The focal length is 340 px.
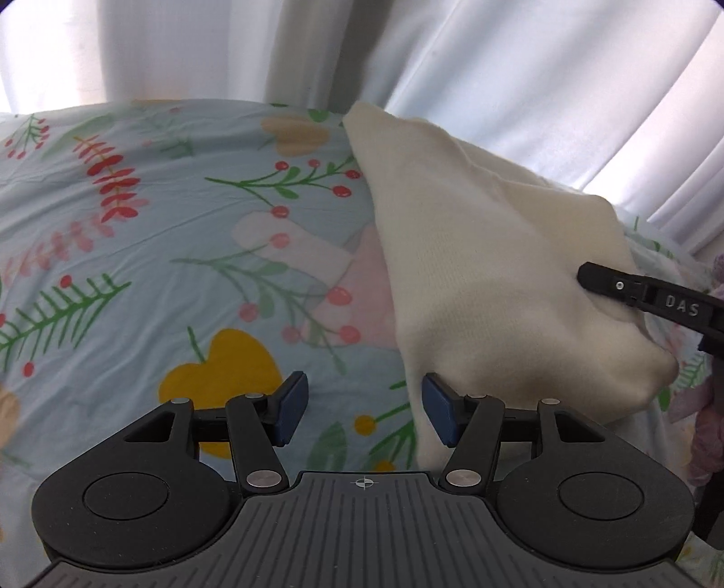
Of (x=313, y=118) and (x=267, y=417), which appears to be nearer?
(x=267, y=417)

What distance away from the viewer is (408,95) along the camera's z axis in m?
0.33

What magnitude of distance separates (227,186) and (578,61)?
0.40 meters

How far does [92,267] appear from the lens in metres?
0.16

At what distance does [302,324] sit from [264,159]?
0.15 m

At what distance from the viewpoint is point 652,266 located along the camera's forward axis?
34.1 cm

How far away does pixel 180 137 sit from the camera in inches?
9.00

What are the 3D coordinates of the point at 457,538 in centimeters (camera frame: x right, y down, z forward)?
(1.5, 3.9, 4.5)

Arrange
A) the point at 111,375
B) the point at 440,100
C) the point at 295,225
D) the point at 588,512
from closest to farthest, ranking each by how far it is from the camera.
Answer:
1. the point at 588,512
2. the point at 111,375
3. the point at 295,225
4. the point at 440,100

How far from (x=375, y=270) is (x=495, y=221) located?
0.08 meters

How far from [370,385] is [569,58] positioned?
0.41 meters

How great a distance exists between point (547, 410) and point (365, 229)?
0.589 feet

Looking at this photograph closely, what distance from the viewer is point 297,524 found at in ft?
0.16

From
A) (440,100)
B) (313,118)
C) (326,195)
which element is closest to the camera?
(326,195)

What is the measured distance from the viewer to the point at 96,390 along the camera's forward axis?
13.0 cm

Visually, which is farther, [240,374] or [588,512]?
[240,374]

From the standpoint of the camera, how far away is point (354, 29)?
256mm

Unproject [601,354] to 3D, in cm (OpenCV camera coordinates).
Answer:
(13.8, 3.2, 16.2)

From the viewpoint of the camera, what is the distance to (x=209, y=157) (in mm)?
234

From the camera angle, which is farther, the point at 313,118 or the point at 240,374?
the point at 313,118

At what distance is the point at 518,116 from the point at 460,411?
0.40 metres

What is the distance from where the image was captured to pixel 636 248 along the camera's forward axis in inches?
14.02

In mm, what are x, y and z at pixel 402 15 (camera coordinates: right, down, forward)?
(36, -278, 243)
